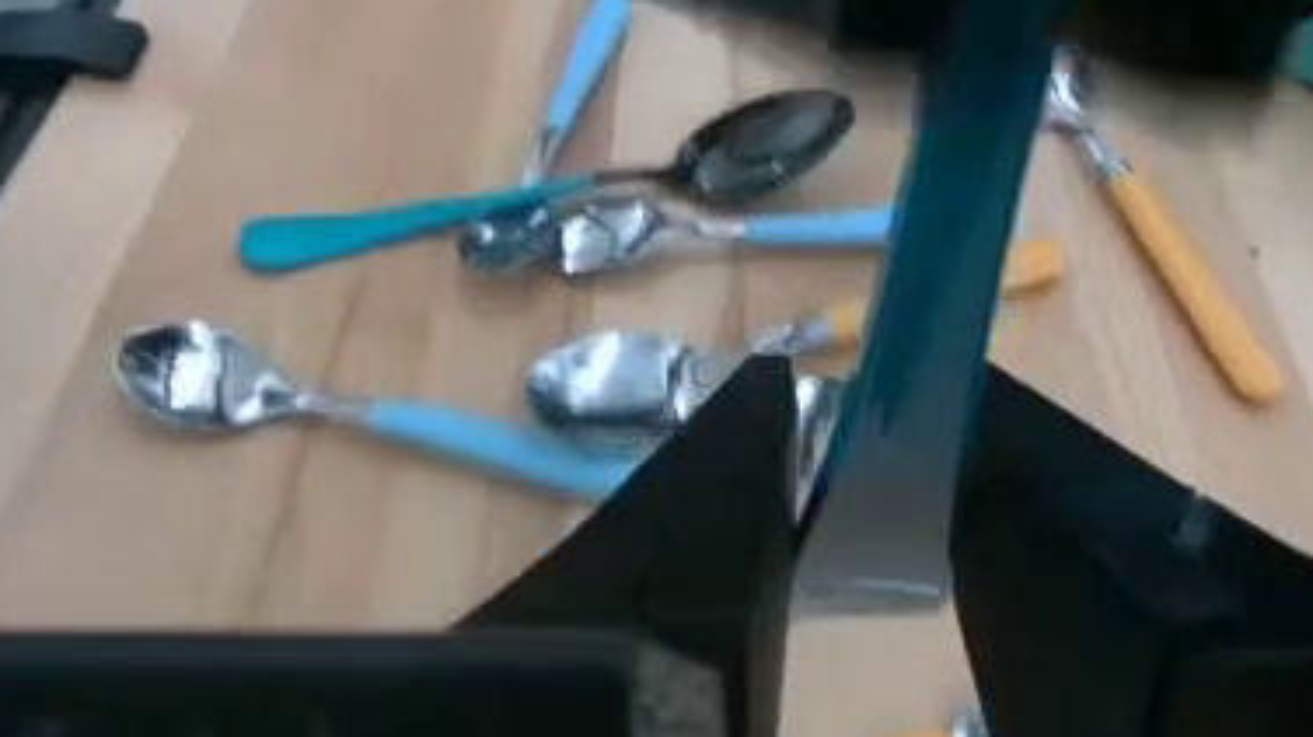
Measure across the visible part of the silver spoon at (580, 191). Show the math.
Real span ≈ 19.2 cm
Edges: (258, 268), (849, 128)
Apparent span = sqrt((849 - 258)^2 + (268 - 128)^2) = 607 px
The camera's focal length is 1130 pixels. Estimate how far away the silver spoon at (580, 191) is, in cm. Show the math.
Depth = focal length * real span / apparent span = 1130 * 19.2 / 607 = 35.7 cm
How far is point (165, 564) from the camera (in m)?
0.273
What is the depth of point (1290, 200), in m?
0.432
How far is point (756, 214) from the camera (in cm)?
38.3
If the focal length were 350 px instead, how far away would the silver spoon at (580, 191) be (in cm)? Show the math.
Depth = focal length * real span / apparent span = 350 * 19.2 / 607 = 11.1 cm
